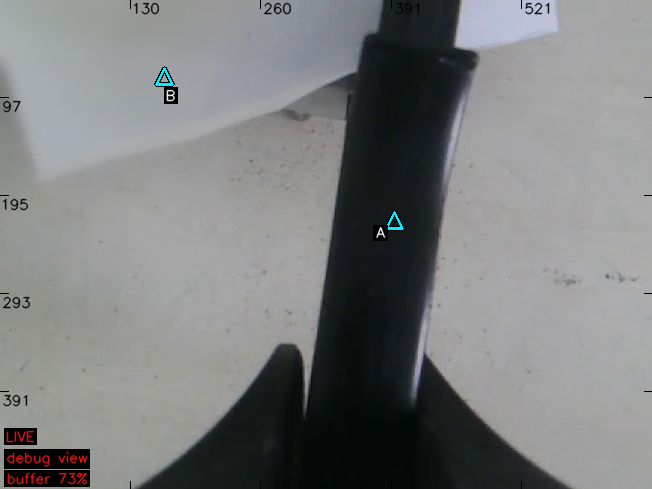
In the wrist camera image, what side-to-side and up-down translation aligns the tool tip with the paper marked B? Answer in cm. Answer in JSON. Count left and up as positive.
{"left_cm": 4.0, "up_cm": 6.3}
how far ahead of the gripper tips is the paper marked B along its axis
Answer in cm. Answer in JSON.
{"result_cm": 2.6}
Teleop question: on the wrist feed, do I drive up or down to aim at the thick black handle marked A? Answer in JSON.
{"result": "up"}
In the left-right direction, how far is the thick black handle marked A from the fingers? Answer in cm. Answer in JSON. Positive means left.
{"left_cm": -0.8}
